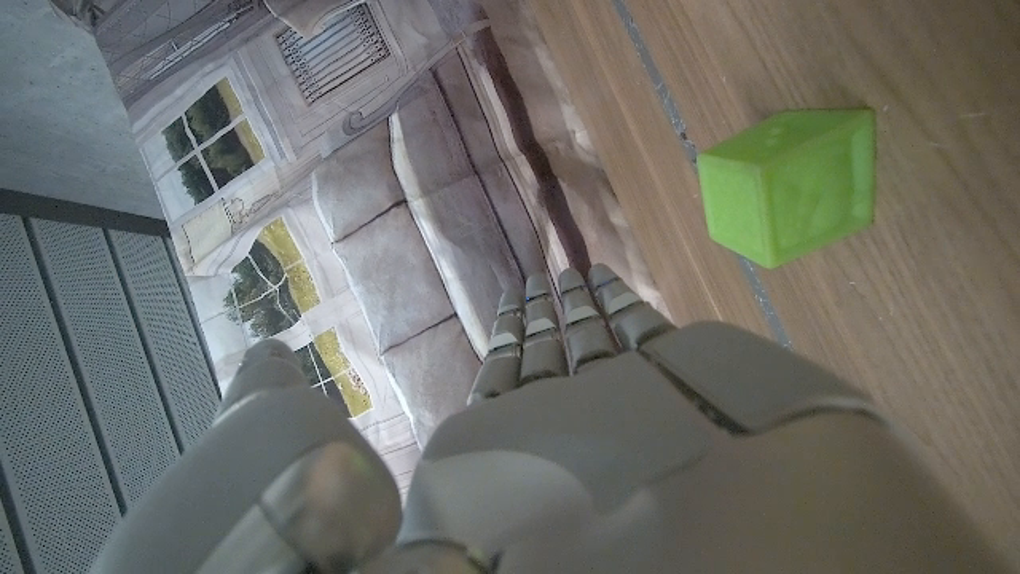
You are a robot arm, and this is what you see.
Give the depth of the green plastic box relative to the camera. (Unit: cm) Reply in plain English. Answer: In this image, the depth of the green plastic box is roughly 17 cm.
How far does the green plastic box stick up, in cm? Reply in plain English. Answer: The green plastic box stands 6 cm high.
